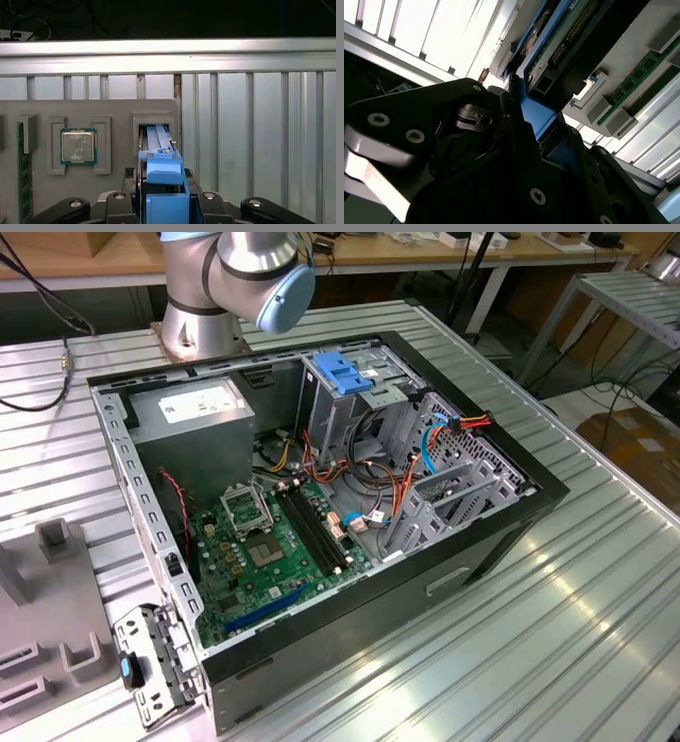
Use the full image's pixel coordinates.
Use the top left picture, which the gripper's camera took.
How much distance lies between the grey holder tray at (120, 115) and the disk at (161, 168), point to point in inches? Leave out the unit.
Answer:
5.7
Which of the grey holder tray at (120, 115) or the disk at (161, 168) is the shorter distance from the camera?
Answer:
disk
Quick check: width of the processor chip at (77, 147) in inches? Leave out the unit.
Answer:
1.4
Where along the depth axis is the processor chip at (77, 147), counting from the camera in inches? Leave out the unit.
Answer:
10.1
